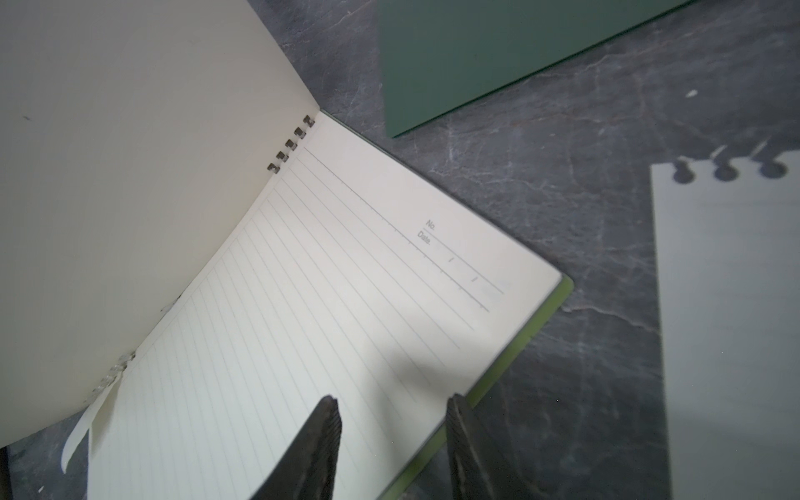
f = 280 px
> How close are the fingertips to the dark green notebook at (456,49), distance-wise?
Approximately 17.0 cm.
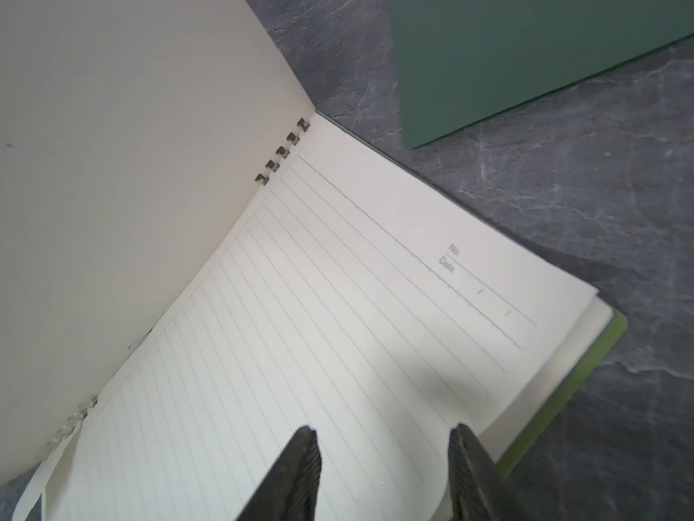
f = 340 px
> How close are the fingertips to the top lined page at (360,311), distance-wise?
Approximately 5.2 cm.
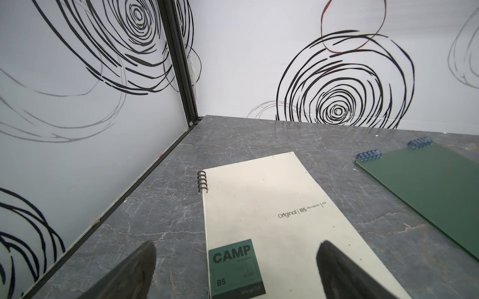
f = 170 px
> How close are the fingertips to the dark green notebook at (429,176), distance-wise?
Approximately 36.9 cm.
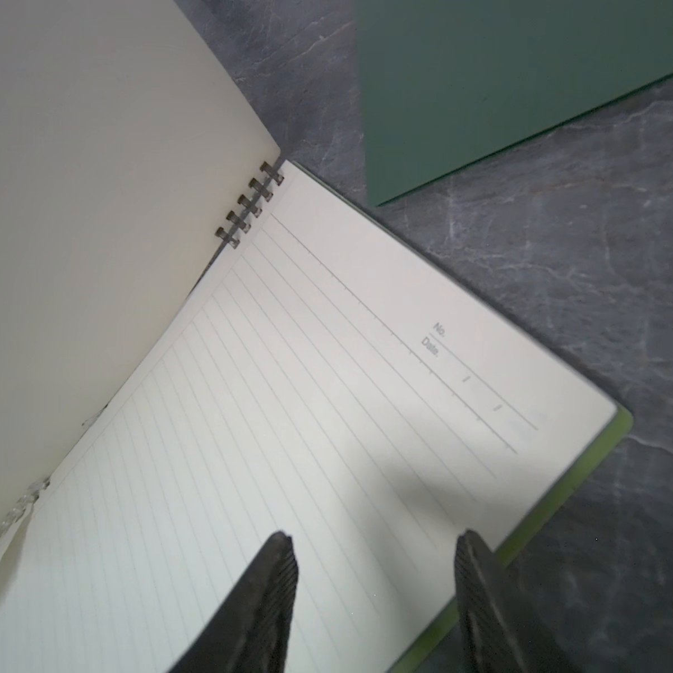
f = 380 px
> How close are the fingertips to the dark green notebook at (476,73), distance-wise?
Approximately 17.2 cm.
